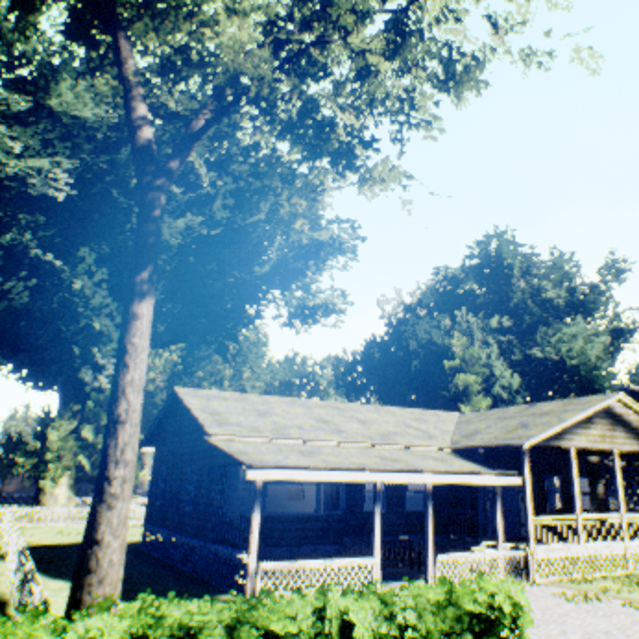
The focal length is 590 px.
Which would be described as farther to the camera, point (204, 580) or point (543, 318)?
point (543, 318)

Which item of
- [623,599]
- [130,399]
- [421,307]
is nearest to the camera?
[130,399]

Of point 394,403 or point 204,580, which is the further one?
point 394,403

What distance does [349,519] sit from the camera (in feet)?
78.6

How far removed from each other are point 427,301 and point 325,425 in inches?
1971

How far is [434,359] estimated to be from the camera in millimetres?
59449

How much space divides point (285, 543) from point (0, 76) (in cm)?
3498

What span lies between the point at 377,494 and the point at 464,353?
113 ft

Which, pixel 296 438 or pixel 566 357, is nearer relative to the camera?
pixel 296 438

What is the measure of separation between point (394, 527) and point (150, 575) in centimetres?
907

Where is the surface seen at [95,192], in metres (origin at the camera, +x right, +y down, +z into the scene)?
(-16.65, -9.78, 45.57)

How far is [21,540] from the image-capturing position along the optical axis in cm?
1990

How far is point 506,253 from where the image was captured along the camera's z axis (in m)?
62.1

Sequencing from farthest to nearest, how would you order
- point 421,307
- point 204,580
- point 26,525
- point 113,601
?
point 421,307 → point 26,525 → point 204,580 → point 113,601

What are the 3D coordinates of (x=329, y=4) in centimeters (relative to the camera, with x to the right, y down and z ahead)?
(27, -782, 1379)

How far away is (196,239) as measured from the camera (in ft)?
165

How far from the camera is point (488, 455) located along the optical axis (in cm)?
2602

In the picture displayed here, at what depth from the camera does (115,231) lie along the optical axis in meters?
46.3

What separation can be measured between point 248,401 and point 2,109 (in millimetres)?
26604

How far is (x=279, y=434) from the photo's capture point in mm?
22275

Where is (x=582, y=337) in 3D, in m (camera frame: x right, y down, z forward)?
(24.65, 1.51, 53.43)

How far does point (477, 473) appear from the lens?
20.7 m

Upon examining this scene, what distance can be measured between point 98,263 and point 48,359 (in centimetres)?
930
